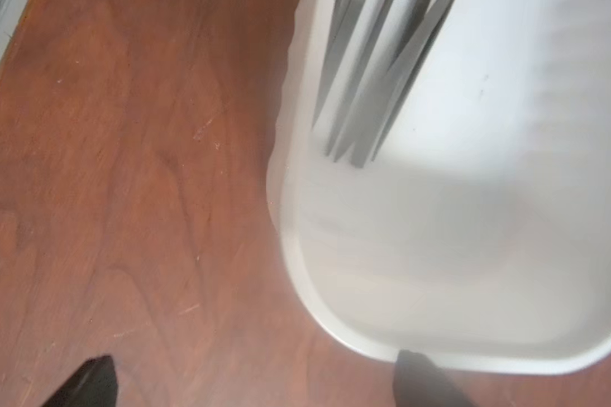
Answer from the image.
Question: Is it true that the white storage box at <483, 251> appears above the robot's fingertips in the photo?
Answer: yes

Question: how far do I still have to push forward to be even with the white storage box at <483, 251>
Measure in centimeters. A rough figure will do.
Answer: about 10 centimeters

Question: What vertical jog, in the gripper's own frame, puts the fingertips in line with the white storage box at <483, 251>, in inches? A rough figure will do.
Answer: down by 2 inches

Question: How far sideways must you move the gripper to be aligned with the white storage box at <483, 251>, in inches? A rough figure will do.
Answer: right by 5 inches

